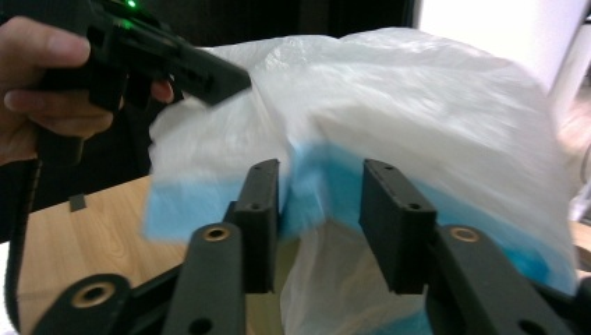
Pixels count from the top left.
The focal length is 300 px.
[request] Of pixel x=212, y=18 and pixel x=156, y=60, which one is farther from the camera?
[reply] pixel x=212, y=18
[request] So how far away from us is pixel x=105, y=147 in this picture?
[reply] 1132 mm
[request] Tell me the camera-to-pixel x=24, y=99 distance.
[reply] 165 mm
